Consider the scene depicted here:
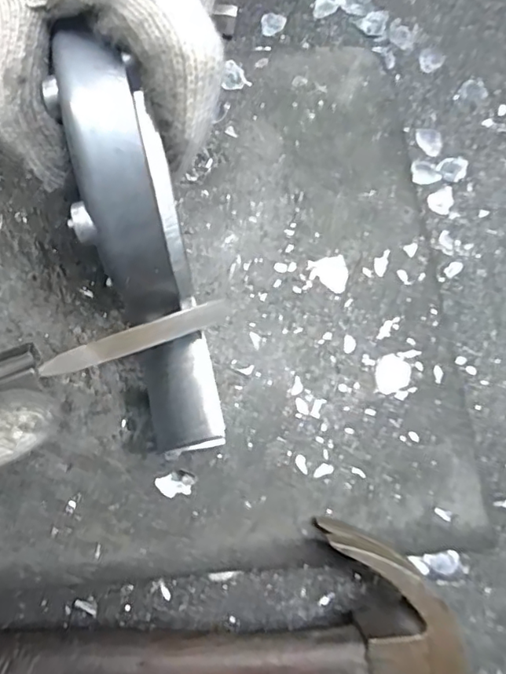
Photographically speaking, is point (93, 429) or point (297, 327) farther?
point (297, 327)

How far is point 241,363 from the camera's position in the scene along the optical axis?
1.020 ft

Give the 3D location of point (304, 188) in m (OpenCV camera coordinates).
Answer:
(0.028, -0.092, 0.335)

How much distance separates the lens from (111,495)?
11.36 inches

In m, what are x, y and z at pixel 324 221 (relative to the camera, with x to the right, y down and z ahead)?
(0.039, -0.071, 0.334)

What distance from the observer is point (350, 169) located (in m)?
0.342

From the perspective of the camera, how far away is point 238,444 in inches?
11.96

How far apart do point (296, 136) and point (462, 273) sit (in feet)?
0.449

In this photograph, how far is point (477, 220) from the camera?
389mm

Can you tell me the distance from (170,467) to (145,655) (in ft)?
0.275

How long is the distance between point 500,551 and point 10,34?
0.356 meters

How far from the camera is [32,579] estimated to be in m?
0.278

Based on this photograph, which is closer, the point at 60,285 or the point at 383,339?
the point at 60,285

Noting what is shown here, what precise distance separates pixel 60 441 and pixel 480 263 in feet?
0.925

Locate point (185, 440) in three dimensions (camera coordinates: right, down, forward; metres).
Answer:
(-0.030, 0.041, 0.234)

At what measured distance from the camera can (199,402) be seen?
0.765 ft

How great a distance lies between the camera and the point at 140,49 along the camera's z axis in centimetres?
14.5

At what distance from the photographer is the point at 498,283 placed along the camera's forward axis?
0.385 metres

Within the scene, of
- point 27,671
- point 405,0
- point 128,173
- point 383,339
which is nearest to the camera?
point 128,173

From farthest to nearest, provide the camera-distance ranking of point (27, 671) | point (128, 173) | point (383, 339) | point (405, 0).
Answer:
point (405, 0) → point (383, 339) → point (27, 671) → point (128, 173)

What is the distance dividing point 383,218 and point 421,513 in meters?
0.160

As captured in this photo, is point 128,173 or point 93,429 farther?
point 93,429

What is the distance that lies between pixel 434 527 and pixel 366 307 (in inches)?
4.52
